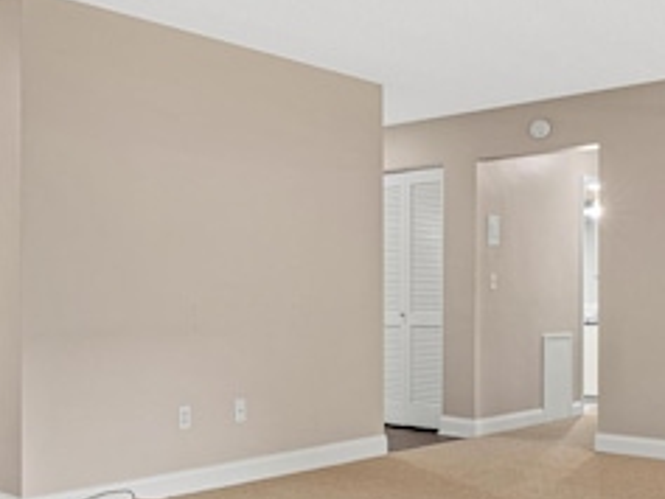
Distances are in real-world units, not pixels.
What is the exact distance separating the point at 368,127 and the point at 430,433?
8.40ft

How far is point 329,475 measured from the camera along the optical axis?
514 centimetres

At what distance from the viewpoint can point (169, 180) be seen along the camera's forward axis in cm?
461

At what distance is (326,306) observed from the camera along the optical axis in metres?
5.59

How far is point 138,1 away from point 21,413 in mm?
2015

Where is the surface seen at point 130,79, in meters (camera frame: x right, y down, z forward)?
(-1.03, -0.85, 4.43)

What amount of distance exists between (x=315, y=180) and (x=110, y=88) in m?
1.62

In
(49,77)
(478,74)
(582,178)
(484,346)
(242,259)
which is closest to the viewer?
(49,77)

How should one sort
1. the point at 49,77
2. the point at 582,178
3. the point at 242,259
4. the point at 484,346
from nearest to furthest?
the point at 49,77, the point at 242,259, the point at 484,346, the point at 582,178

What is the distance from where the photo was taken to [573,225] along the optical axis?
825 cm

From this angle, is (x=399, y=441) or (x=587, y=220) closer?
(x=399, y=441)

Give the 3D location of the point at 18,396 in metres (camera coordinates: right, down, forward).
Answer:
(-1.43, 0.67, 3.85)

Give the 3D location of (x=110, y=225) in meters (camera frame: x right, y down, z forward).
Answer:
(-1.10, -0.12, 4.29)

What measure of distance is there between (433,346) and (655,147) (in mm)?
2193

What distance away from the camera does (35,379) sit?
389 cm

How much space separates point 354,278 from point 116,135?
80.8 inches

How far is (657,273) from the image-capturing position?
20.3 ft

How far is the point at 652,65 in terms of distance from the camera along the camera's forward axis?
19.2 ft

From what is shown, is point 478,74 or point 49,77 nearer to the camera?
point 49,77

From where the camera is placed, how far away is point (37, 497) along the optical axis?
152 inches

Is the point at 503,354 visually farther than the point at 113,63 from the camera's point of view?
Yes

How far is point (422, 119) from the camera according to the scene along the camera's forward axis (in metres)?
7.34

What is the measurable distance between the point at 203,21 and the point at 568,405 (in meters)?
4.98
